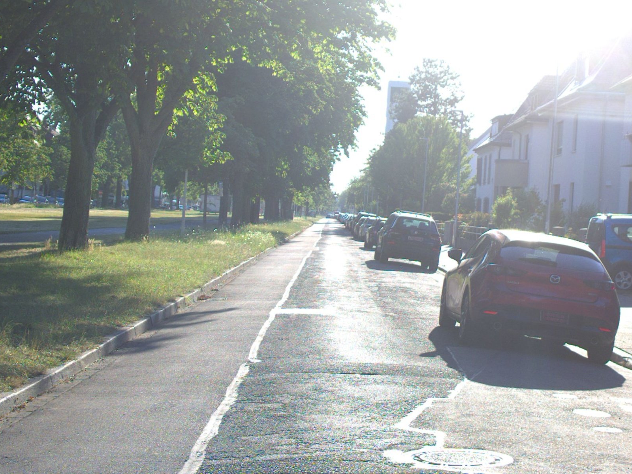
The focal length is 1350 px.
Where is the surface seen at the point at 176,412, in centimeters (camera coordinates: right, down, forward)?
(-106, 133, 1033)

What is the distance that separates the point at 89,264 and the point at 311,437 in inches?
687

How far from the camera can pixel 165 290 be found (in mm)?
21264

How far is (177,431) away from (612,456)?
295 cm

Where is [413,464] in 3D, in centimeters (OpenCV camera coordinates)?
(60, 140, 838)

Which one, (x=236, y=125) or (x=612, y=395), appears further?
(x=236, y=125)

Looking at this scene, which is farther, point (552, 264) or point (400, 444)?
point (552, 264)

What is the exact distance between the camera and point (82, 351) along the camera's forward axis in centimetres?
1336

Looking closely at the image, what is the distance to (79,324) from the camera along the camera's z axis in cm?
1525

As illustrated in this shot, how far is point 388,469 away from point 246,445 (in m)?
1.15

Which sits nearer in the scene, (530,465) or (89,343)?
(530,465)

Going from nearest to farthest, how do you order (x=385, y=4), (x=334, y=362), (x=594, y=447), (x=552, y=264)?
(x=594, y=447)
(x=334, y=362)
(x=552, y=264)
(x=385, y=4)

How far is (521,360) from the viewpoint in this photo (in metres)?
14.9

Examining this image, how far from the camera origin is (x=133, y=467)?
8176mm

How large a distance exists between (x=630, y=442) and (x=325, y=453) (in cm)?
223

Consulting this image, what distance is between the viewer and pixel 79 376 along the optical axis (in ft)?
41.3

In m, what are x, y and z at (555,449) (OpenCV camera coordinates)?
(1.60, 1.41, 9.02)

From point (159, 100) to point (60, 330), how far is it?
25.4 metres

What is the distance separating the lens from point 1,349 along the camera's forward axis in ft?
40.7

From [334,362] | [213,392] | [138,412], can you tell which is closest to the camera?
[138,412]

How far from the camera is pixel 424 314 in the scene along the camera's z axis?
21093 mm

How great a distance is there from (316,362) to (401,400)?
109 inches

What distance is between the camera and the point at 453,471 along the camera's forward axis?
8289 millimetres
